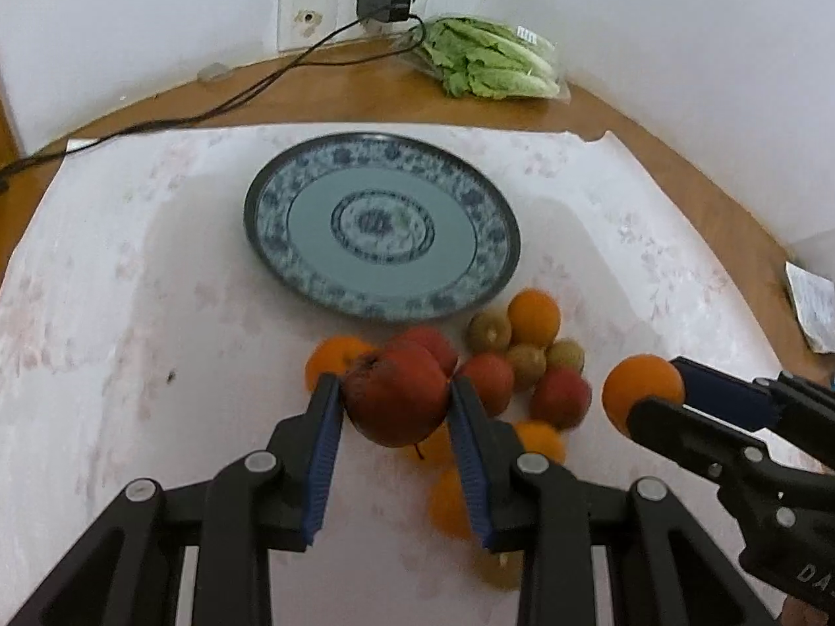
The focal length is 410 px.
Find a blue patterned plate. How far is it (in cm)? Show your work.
Location: (380, 226)
Opposite edges: (245, 205), (519, 249)
Span in pixels = √((519 − 245)² + (249 − 205)²) = 278 px
Real span ≈ 17.3 cm
Distance = focal length × real span ÷ span in pixels = 410 × 17.3 ÷ 278 = 25.5 cm
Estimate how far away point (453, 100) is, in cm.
42.8
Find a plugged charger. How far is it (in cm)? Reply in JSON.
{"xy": [376, 2], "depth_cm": 43.7}
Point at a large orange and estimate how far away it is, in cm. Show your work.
Location: (336, 354)
Opposite edges: (305, 379), (358, 337)
Span in pixels = √((358 − 305)² + (379 − 337)²) = 68 px
Real span ≈ 3.0 cm
Distance = focal length × real span ÷ span in pixels = 410 × 3.0 ÷ 68 = 18.1 cm
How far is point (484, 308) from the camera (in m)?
0.238
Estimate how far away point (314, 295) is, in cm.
20.4
